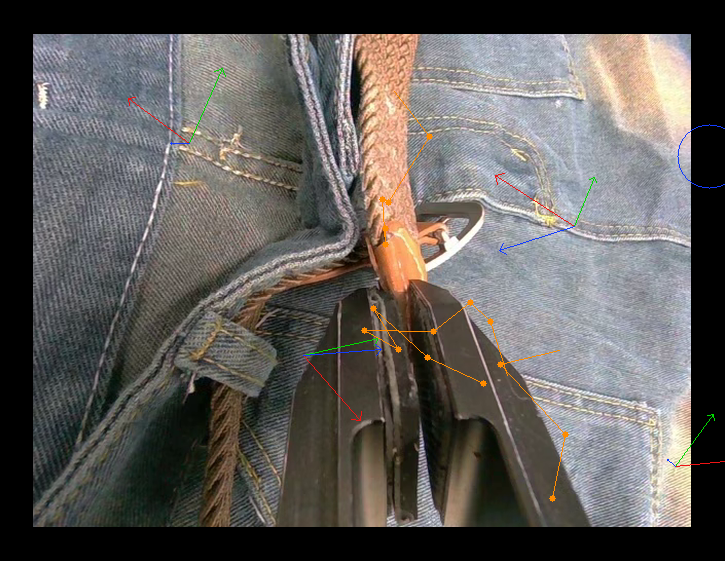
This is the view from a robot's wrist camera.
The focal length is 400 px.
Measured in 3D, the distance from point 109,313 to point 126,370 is 1.5cm.
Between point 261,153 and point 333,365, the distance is 9.0cm.
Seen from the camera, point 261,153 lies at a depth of 13.2cm.
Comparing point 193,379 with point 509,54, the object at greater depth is point 509,54.
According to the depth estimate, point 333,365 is 6.7cm from the camera.
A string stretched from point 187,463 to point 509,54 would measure 24.5cm.
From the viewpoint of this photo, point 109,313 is 9.9cm away.
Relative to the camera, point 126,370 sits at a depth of 9.6cm.
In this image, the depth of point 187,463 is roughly 9.6cm.
